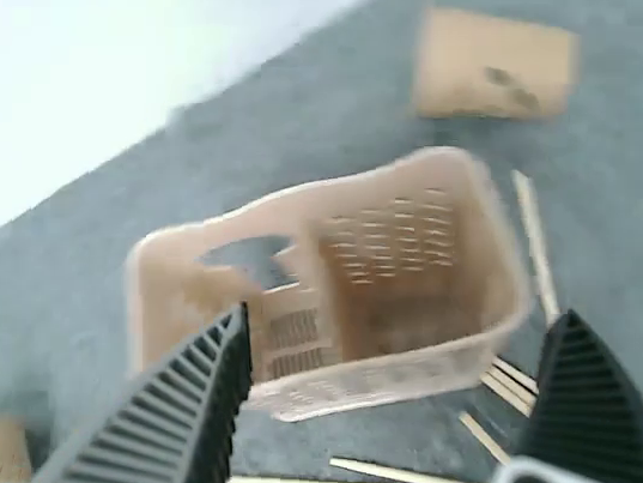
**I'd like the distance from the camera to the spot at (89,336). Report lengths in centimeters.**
roughly 40.0 cm

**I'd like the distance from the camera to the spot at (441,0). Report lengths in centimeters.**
roughly 44.1 cm

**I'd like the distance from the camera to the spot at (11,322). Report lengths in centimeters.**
roughly 41.8 cm

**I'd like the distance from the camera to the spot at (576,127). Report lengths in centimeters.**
roughly 37.8 cm

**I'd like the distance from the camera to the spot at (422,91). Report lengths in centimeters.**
roughly 35.7 cm

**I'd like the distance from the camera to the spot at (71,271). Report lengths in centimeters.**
roughly 42.4 cm

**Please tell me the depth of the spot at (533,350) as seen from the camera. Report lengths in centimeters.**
roughly 33.4 cm

